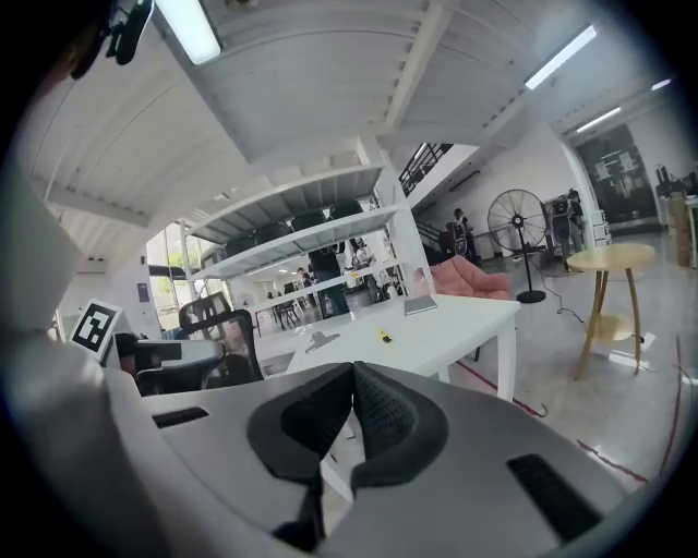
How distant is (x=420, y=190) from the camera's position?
4.546 metres

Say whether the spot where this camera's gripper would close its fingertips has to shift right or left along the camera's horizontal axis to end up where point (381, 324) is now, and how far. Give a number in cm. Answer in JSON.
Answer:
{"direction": "right", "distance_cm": 14.3}

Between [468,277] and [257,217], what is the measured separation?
2.372 metres

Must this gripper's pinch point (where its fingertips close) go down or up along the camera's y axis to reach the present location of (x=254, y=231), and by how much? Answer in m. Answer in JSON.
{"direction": "up", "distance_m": 0.488}

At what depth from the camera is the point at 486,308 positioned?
0.509 metres

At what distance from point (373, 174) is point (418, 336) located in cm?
152.7

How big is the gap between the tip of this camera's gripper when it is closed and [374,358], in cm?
42.8

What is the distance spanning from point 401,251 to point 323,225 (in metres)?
0.938

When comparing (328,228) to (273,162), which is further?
(273,162)

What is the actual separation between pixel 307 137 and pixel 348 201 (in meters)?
1.247

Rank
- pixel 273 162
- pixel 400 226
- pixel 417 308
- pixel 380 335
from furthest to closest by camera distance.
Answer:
pixel 273 162, pixel 400 226, pixel 417 308, pixel 380 335

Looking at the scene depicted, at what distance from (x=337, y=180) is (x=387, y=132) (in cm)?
131.4

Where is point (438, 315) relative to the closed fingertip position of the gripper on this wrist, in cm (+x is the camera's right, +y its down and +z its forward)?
(36.1, 8.8, 51.9)

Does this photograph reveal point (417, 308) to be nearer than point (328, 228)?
Yes

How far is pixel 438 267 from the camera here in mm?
1797

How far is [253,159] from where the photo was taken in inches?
64.61

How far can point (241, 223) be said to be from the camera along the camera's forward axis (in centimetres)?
147.0

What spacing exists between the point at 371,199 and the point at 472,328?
73.13 inches

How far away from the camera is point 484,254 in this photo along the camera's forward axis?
4162 millimetres

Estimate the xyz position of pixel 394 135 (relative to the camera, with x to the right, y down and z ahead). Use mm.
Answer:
(584, -2034, 1835)

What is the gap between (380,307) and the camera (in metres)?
1.671

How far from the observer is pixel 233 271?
1566 mm

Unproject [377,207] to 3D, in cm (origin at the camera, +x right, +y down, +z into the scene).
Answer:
(30.2, -87.0, 185.1)

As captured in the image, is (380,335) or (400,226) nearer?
(380,335)

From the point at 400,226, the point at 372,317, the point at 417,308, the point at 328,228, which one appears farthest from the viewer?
the point at 400,226

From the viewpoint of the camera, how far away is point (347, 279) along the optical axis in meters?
1.249

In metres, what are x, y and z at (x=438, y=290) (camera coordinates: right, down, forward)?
(0.843, 0.091, 1.506)
